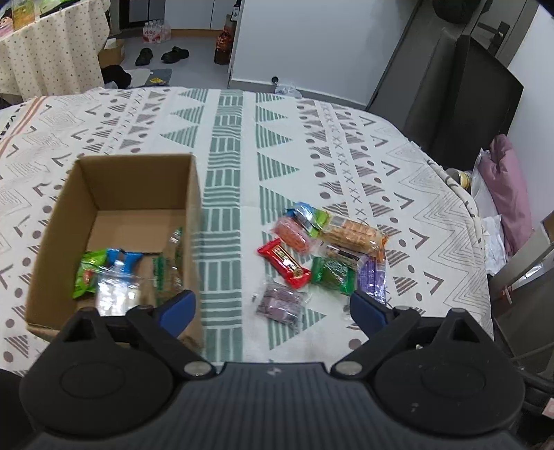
Of the green pack at 88,273 and the patterned tablecloth at 432,215, the one in front from the camera's view is the green pack.
From the viewpoint of this photo, the spot at pixel 212,23 is 186.0 centimetres away.
The distance from the camera to the spot at pixel 384,347 is 6.8 centimetres.
The green pack at 88,273 and the patterned tablecloth at 432,215 are 55.8 centimetres apart.
Between the spot at pixel 449,126 and the spot at pixel 119,129, the object deeper in the scene is the spot at pixel 449,126.
The spot at pixel 381,46 lies at roughly 115.7 centimetres from the camera.
The distance from the spot at pixel 119,129 to the spot at pixel 449,126 is 79.8 centimetres.
